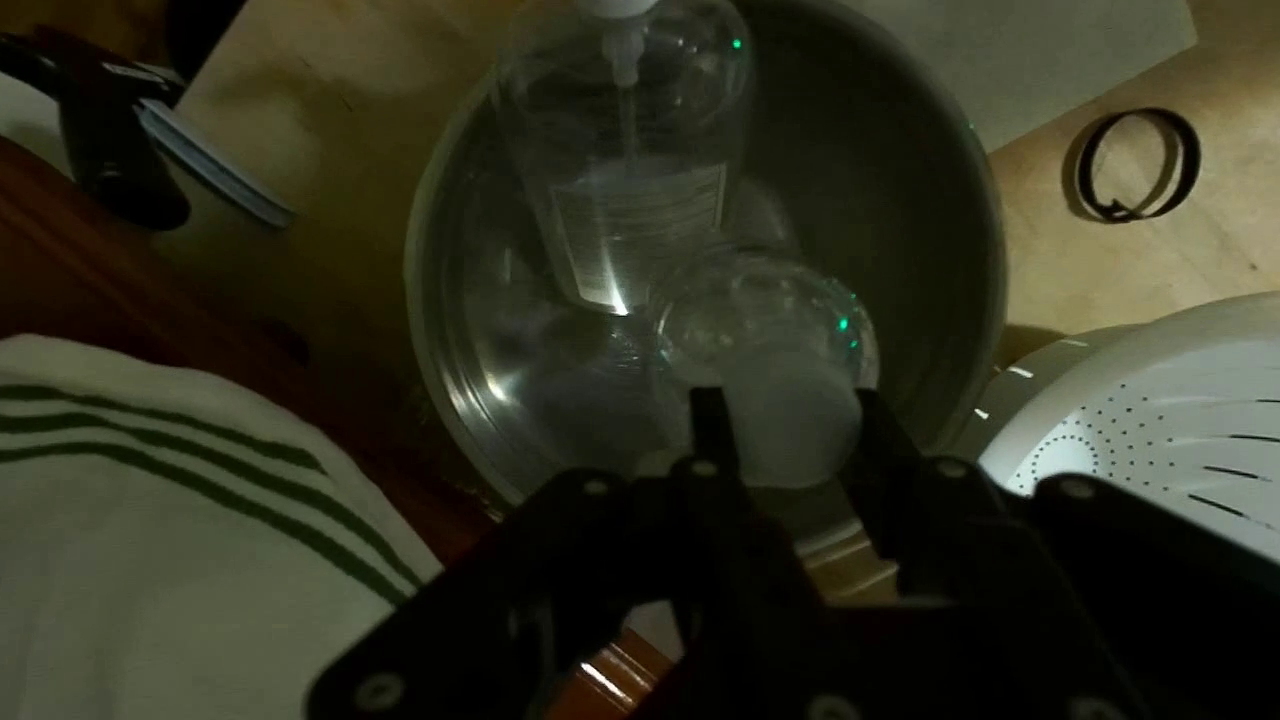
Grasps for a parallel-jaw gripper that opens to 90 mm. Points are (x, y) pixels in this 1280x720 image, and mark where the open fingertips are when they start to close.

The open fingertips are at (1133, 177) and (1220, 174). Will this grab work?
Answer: Yes

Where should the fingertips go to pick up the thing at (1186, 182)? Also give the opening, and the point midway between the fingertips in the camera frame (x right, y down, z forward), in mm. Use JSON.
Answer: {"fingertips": [[1159, 162], [1209, 160]], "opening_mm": 26, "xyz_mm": [301, -112, 410]}

